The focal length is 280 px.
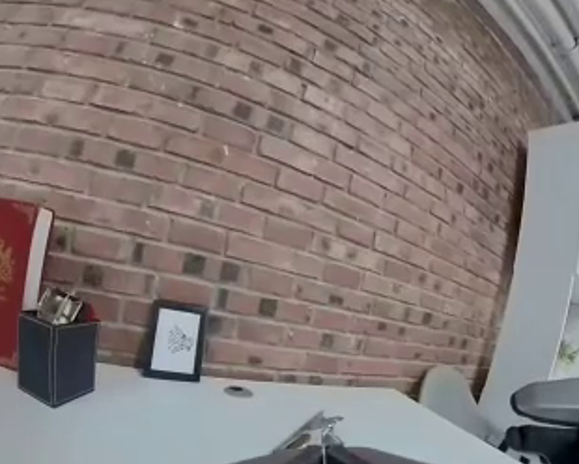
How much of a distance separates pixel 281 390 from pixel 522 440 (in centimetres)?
47.6

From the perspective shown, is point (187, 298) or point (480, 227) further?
point (480, 227)

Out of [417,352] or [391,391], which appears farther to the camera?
[417,352]

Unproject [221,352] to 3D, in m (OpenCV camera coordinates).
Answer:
(-0.152, 0.252, 0.561)

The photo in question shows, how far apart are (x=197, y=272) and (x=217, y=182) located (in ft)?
0.619

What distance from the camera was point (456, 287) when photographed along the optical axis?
0.855 metres

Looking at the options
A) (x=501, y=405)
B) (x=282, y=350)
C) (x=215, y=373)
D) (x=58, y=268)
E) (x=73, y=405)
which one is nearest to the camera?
(x=73, y=405)

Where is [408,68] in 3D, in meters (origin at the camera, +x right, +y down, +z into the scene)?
(0.353, -0.533, 0.834)

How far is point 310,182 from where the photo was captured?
676 millimetres

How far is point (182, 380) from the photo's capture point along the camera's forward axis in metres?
0.471

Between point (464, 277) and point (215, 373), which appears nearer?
point (215, 373)

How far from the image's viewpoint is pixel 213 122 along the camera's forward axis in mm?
605

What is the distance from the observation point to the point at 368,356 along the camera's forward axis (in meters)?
0.699

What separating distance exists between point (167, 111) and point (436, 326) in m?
0.940

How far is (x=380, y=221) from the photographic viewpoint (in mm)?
743

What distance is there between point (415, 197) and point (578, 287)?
0.826 m

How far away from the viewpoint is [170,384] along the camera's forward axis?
44.8cm

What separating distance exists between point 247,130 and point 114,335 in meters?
0.505

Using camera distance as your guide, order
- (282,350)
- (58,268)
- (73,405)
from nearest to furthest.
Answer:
(73,405) < (58,268) < (282,350)

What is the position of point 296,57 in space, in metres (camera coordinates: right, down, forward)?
(0.010, -0.437, 0.689)

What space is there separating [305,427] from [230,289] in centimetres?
31.9

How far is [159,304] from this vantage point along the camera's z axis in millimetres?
518

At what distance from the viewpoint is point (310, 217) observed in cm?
66.8
